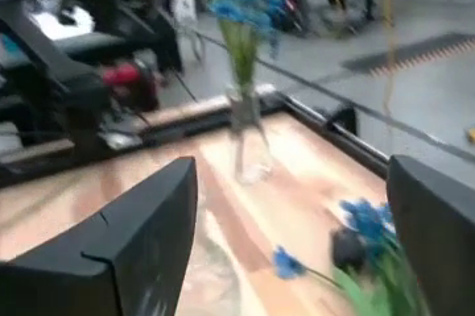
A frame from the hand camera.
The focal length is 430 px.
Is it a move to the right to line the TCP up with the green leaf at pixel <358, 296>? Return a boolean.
True
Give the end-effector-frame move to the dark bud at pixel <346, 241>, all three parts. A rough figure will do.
3 inches to the right / 9 inches down / 10 inches forward.
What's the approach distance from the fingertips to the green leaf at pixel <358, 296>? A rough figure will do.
8 inches.
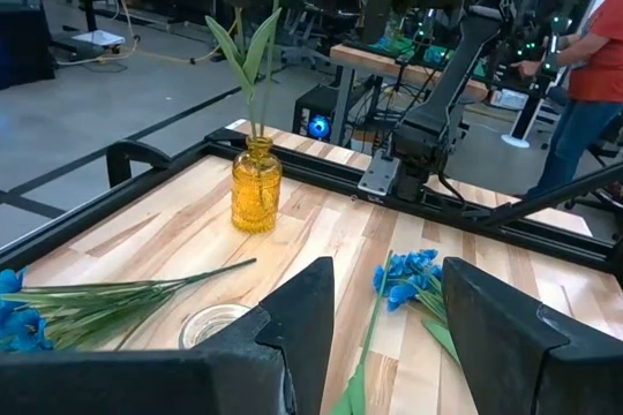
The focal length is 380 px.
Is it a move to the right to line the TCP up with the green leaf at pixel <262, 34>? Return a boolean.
False
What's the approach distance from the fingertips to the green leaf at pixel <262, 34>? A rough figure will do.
12 inches.
